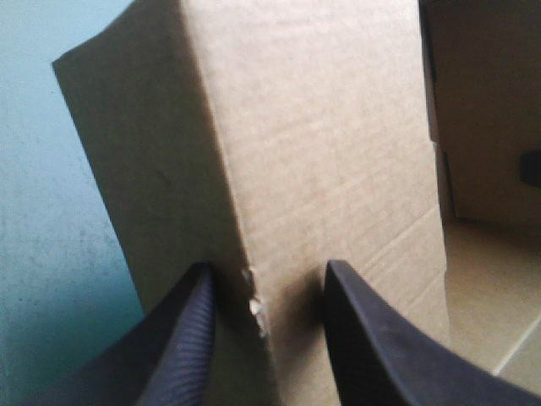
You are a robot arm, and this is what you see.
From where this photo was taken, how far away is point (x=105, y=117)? The depth is 139 mm.
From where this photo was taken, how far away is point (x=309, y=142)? The depth is 121 mm.
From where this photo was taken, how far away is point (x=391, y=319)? The depth is 85 mm.
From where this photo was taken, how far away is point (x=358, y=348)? The depth is 84 mm.
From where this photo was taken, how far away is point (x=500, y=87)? The depth is 326 mm.
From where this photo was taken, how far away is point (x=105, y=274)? The depth is 350 mm.
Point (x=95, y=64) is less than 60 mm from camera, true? No.
